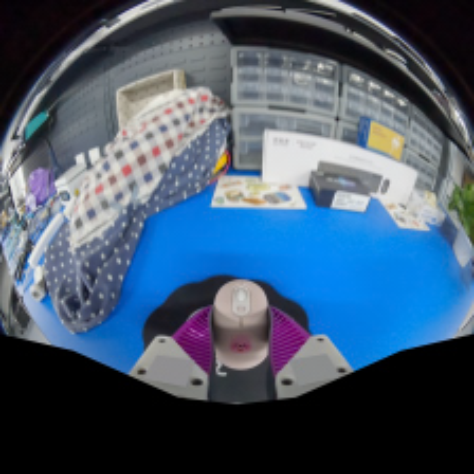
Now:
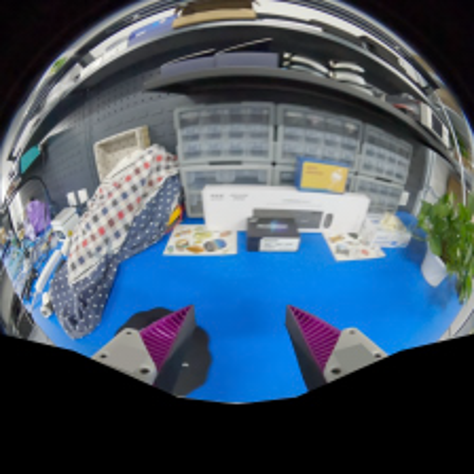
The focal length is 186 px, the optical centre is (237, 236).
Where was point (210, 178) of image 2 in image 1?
[269, 123]
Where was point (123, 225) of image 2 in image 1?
[158, 165]
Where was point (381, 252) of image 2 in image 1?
[426, 226]
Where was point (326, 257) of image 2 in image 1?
[389, 222]
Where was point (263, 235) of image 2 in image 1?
[337, 189]
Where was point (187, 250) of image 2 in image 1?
[243, 202]
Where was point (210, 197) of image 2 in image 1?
[273, 141]
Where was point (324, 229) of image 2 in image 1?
[381, 195]
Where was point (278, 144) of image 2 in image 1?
[342, 101]
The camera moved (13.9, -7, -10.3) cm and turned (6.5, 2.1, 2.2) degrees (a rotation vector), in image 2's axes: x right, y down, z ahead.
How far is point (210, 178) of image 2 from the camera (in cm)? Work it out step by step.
Same point in image 1: (269, 123)
Lens distortion: too large to triangulate
Depth by eye ≈ 55.6 cm
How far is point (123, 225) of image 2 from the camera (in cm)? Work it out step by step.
Same point in image 1: (158, 165)
Lens distortion: too large to triangulate
Depth by eye ≈ 45.2 cm
